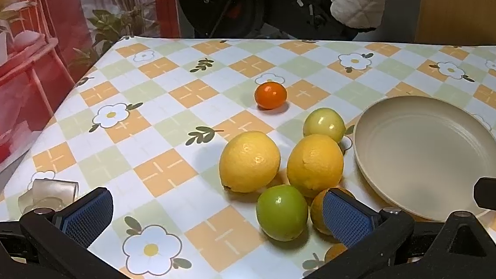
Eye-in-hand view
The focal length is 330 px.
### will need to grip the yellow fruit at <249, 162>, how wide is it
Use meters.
0.058 m

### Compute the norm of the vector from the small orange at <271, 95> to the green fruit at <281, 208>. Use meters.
0.179 m

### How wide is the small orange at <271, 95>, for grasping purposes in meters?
0.042 m

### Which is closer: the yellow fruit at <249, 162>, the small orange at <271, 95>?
the yellow fruit

